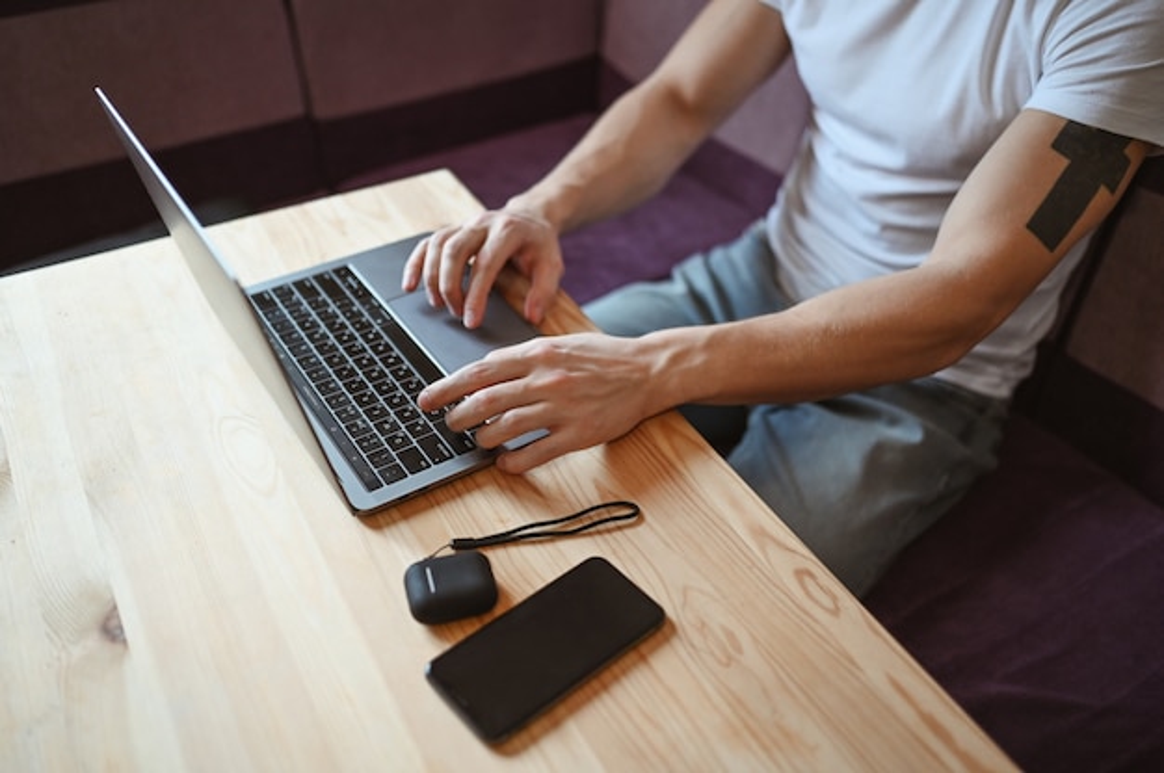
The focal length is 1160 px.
- physical length of the laptop (inches): 14
- sensor-to-blue jeans distance (inches): 37
- far object the black smartphone vs the laptop: laptop
